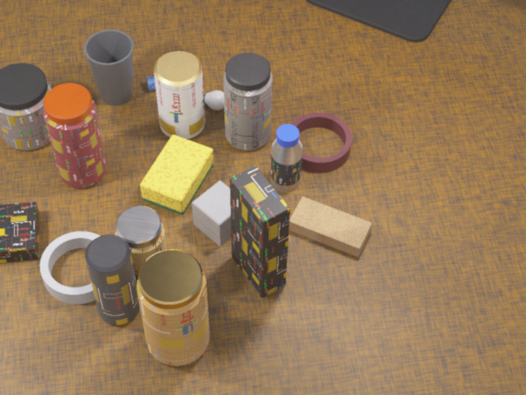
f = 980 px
**Question:** Camera-to-pixel (483, 126) range?
1: 0.7 meters
2: 1.4 meters
**Answer:** 2

**Question:** Could you tell me how far apart pixel (483, 126) and the can @ (113, 279) really are?
1: 0.6 meters
2: 0.3 meters
3: 1.2 meters
**Answer:** 1

**Question:** Tell me the distance between pixel (475, 112) and pixel (81, 126).
1: 1.4 meters
2: 0.9 meters
3: 2.1 meters
4: 0.6 meters
**Answer:** 4

**Question:** dist the jar @ (173, 307) to the box @ (329, 226)?
1: 0.2 meters
2: 0.3 meters
**Answer:** 2

**Question:** Is the box @ (329, 226) more distant from the camera than 2.9 meters?
1: No
2: Yes
**Answer:** 1

**Question:** Estimate the camera's range to the can @ (113, 279).
1: 0.6 meters
2: 1.2 meters
3: 0.2 meters
4: 0.3 meters
**Answer:** 2

